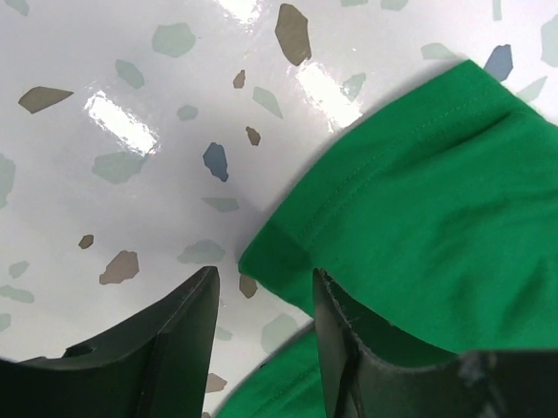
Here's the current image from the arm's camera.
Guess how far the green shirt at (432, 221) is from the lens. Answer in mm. 163 millimeters, roughly.
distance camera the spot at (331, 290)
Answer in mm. Looks like 113 millimeters.
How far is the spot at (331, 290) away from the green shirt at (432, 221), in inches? Close to 2.9 inches.
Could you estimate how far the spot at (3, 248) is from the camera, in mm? The spot at (3, 248) sits about 151 millimeters away.
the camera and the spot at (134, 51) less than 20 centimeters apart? yes
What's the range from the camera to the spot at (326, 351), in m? 0.100 meters.
